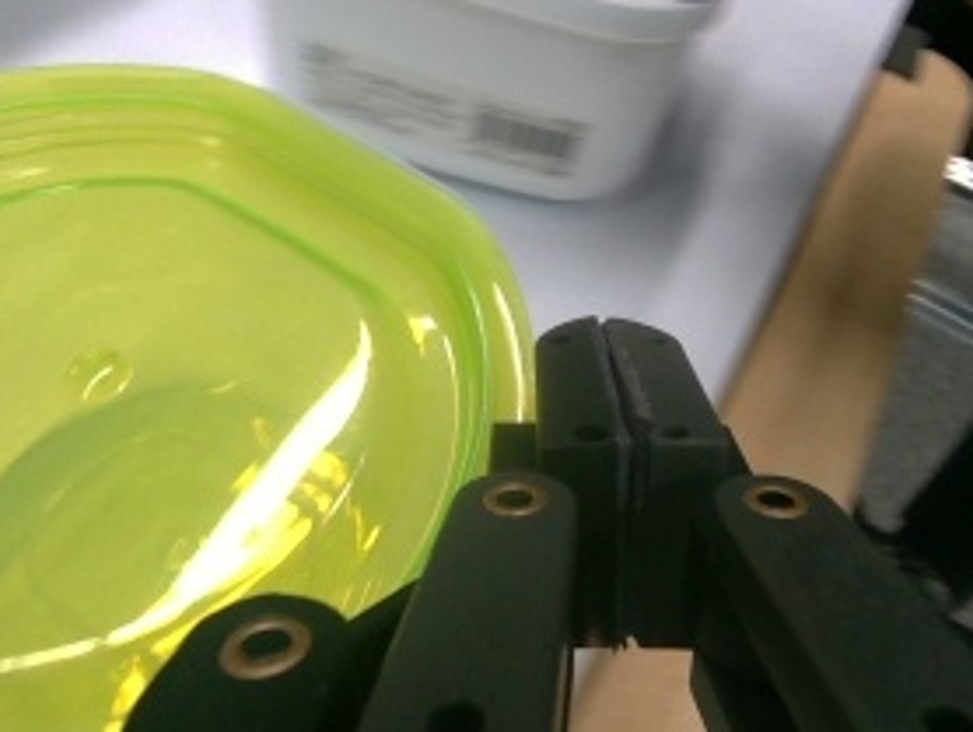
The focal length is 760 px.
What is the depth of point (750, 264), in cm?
22.2
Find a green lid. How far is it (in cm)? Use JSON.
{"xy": [106, 404], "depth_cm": 15.2}
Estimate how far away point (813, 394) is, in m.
0.21
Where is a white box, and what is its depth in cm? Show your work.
Location: (509, 71)
Edges: (281, 91), (677, 91)
Size in pixels = 677 - 281 = 396 px
Physical size ≈ 9.7 cm
Distance = focal length · physical size / size in pixels = 760 · 9.7 / 396 = 18.6 cm
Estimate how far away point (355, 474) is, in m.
0.16
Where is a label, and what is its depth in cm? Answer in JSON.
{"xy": [442, 106], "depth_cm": 18.3}
